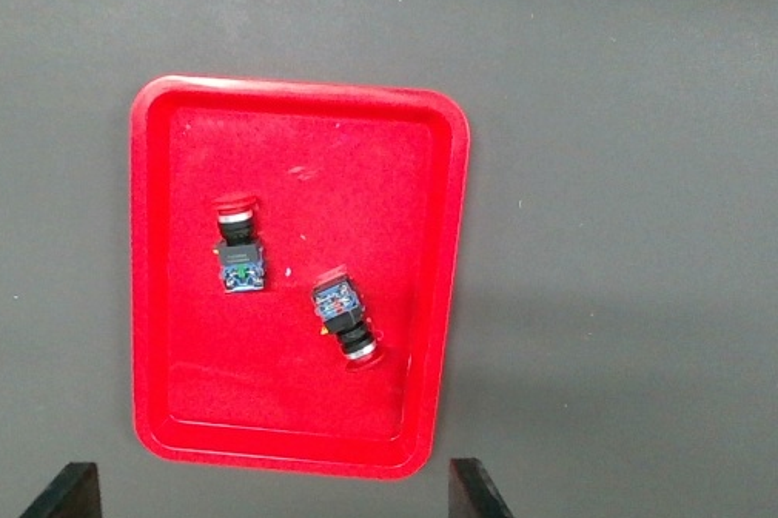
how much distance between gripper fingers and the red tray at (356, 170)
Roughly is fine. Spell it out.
Three hundred sixty-five millimetres
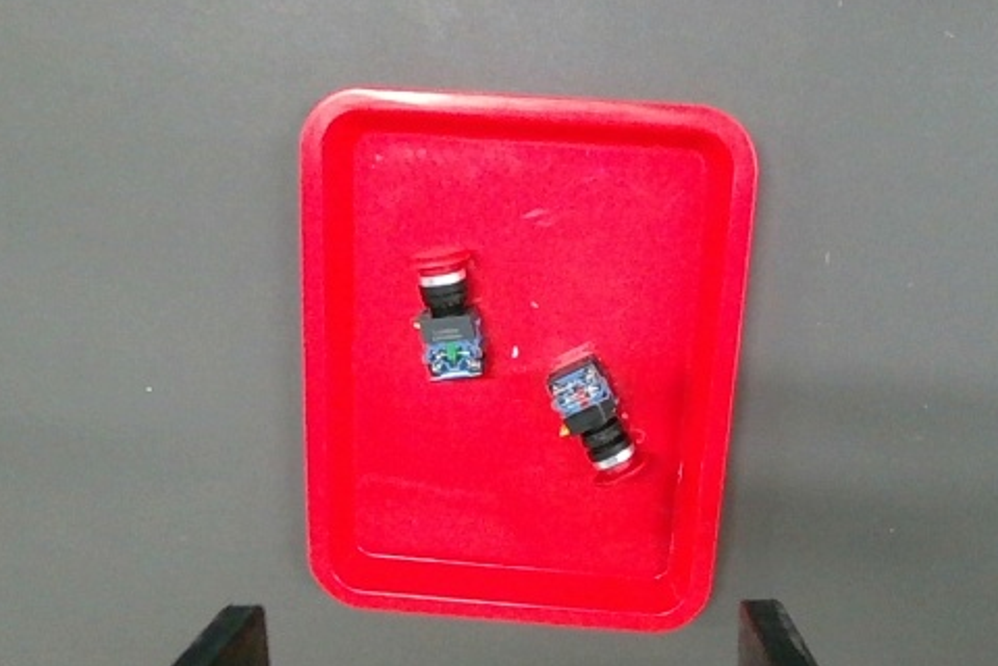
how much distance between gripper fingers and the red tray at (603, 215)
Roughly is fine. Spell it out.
Three hundred sixty-four millimetres
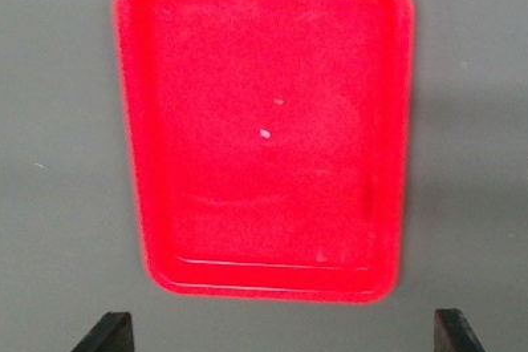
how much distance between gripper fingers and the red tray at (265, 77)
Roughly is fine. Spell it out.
Three hundred sixty millimetres
